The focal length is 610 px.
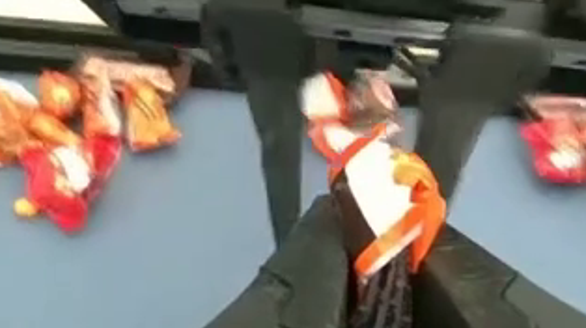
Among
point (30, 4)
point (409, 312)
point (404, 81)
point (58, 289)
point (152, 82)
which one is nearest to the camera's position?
point (409, 312)

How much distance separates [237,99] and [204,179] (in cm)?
11.2

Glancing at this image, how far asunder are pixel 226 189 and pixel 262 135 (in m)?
0.24

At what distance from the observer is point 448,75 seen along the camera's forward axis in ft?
0.58

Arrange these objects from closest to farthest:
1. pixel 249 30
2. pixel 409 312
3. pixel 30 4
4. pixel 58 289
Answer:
pixel 409 312 → pixel 249 30 → pixel 58 289 → pixel 30 4

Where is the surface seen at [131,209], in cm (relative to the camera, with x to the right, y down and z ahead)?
(-10.4, 2.9, 39.6)

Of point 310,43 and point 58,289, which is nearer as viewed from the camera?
point 310,43

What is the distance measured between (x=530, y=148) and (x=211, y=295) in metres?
0.30

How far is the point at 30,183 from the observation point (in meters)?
0.39

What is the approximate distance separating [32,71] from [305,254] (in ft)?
1.62

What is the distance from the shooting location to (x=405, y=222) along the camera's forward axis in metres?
0.09

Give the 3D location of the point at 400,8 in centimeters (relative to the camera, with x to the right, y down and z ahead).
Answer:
(3.4, -4.9, 18.7)

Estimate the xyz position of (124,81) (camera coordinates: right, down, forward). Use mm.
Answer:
(-134, -67, 480)

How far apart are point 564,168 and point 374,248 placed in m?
0.41

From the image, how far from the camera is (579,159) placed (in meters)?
0.45

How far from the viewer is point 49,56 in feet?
1.68

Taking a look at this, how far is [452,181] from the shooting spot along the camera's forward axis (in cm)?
17.7

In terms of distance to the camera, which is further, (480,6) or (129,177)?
(129,177)

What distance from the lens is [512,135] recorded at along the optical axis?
1.669ft

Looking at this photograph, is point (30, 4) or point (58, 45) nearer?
point (58, 45)

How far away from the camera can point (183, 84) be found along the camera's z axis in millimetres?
494

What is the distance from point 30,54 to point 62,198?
195mm

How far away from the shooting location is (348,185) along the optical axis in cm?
9.4
